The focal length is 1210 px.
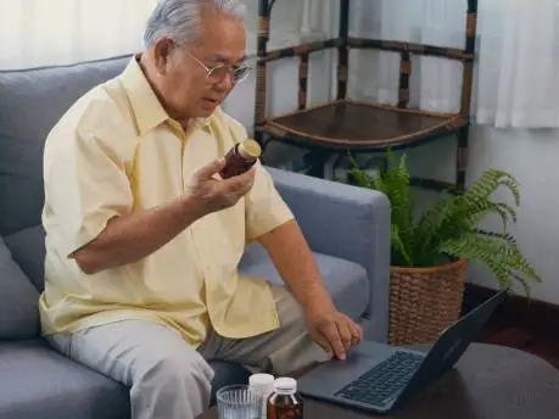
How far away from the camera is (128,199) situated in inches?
91.2

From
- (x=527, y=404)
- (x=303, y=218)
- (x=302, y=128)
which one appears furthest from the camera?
(x=302, y=128)

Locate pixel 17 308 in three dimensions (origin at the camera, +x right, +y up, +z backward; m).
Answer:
(-0.53, -0.20, -2.45)

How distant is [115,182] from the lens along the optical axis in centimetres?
230

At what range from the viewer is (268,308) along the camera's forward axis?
2558 millimetres

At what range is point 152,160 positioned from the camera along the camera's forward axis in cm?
242

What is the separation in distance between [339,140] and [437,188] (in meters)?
0.47

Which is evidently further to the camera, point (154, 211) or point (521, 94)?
point (521, 94)

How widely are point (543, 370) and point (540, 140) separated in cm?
143

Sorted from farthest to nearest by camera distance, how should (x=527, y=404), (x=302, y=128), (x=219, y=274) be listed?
(x=302, y=128) → (x=219, y=274) → (x=527, y=404)

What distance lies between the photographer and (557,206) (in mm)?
3574

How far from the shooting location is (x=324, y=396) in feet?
6.81

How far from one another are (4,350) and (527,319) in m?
1.84

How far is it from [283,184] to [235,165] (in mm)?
873

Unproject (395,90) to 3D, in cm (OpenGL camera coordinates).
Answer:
(37, 38, -384)

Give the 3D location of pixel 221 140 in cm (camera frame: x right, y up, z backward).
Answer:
(-12, 15, -259)

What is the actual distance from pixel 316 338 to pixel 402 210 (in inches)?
38.6

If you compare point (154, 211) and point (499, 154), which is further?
point (499, 154)

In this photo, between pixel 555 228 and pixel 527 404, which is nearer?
pixel 527 404

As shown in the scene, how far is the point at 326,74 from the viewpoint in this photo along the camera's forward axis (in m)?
3.95

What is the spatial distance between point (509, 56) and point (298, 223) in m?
0.93

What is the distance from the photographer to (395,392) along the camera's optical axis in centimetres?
209

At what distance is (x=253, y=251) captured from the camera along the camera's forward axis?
298 centimetres
